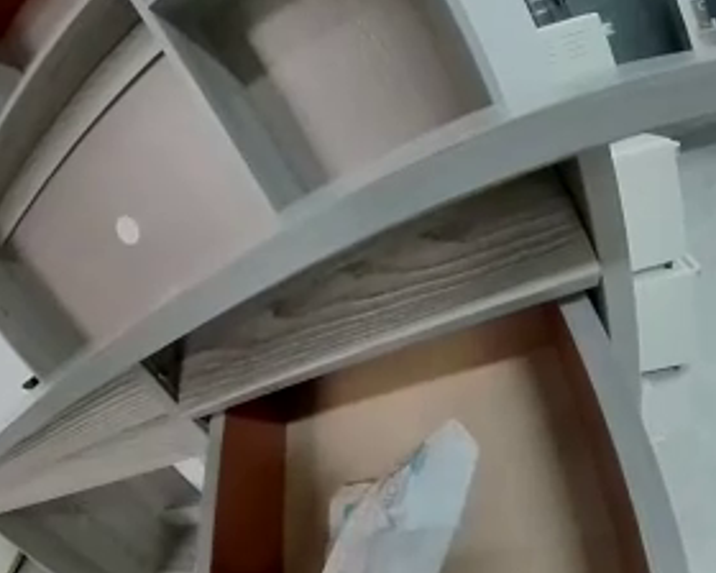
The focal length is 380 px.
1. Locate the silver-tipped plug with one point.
No silver-tipped plug in view
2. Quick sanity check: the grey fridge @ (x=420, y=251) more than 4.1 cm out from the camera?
Grey fridge not found
